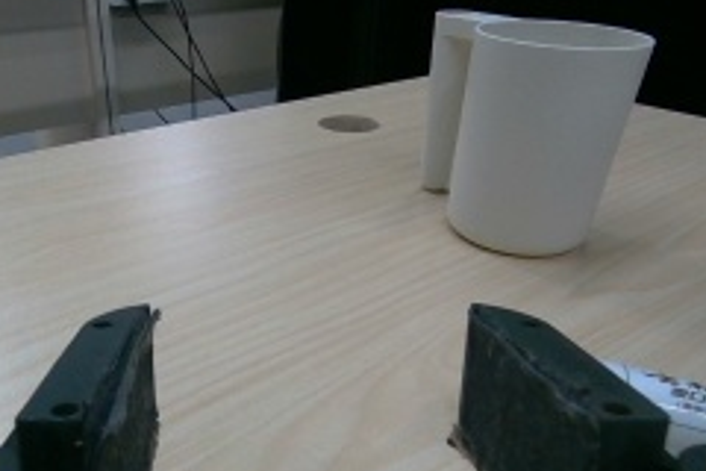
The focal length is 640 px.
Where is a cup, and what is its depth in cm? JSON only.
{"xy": [533, 78], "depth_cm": 26.3}
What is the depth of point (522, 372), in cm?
8.5
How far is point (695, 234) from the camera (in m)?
0.332
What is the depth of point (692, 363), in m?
0.237
